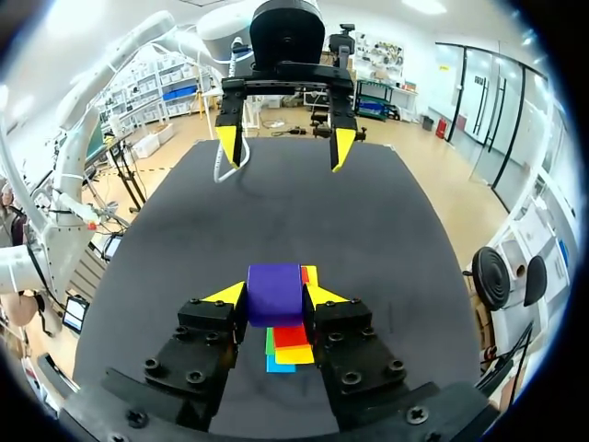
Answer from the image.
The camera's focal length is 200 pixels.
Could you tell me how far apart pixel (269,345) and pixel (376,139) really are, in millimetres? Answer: 2968mm or so.
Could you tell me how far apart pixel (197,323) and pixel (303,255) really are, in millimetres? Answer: 232mm or so.
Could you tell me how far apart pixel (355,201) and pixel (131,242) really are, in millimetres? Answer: 465mm or so.
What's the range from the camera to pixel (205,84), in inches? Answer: I'd estimate 129.4in.
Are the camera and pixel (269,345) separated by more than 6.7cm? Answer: yes
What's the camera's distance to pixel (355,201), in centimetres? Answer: About 37.2cm from the camera.
